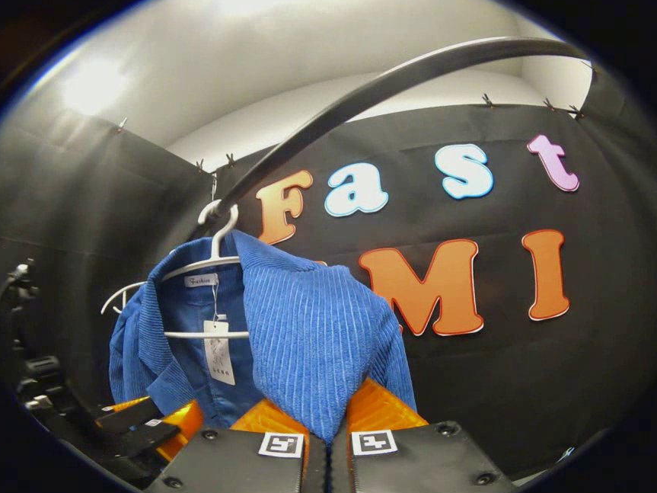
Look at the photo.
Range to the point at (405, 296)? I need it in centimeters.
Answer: 74.4
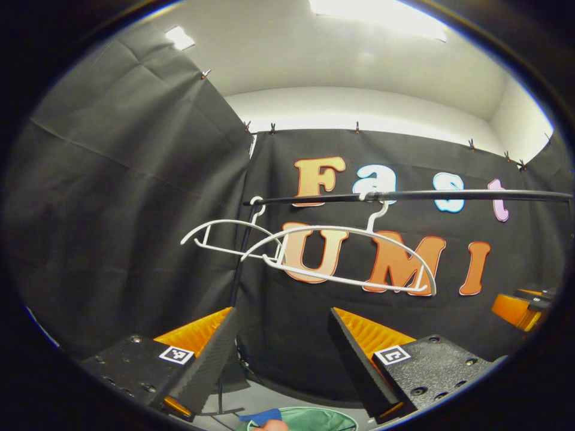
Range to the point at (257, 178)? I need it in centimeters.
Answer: 108.3
